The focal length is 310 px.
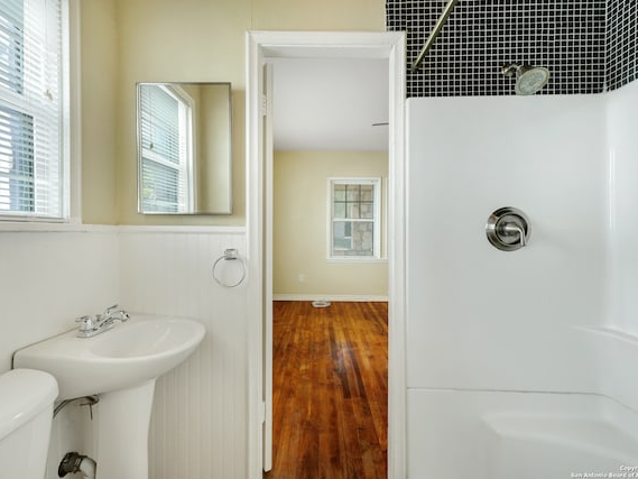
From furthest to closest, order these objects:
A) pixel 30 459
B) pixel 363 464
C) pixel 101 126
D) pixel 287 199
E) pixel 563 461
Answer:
pixel 287 199
pixel 363 464
pixel 101 126
pixel 563 461
pixel 30 459

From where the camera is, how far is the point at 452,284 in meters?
1.30

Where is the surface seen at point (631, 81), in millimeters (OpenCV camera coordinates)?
(1158, -587, 1194)

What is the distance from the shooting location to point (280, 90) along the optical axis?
296 centimetres

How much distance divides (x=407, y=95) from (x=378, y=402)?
191 cm

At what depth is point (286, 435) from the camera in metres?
1.78

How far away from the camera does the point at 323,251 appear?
533 cm

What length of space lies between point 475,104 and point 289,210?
417cm

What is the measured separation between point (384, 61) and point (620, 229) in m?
1.89

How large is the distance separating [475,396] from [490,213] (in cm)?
75

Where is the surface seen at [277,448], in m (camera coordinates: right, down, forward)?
(-0.23, 1.13, 1.68)

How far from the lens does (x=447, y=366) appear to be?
1.31 metres

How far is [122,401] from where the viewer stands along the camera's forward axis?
107cm

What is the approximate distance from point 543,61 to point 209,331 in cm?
187

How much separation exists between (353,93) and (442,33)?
1780mm

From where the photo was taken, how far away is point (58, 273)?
1.09 m

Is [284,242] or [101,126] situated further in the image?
[284,242]

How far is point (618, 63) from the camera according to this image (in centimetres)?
126

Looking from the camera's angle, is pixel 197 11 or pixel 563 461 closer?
pixel 563 461

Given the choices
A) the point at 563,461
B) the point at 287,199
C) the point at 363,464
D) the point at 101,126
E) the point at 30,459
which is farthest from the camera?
the point at 287,199

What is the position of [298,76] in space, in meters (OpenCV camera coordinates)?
(-0.18, -1.42, 2.70)

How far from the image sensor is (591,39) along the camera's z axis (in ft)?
4.35

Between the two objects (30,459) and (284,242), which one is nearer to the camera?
(30,459)
